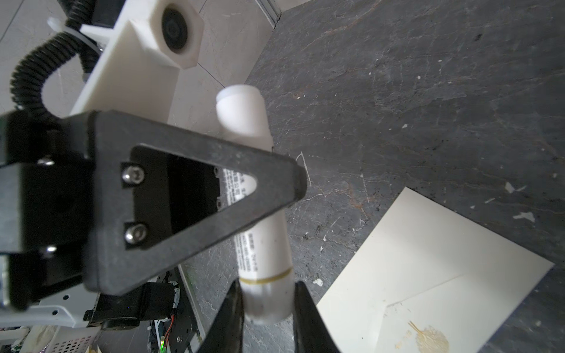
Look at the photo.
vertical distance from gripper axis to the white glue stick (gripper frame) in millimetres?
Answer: up: 29
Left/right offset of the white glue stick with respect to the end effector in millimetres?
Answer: left: 2
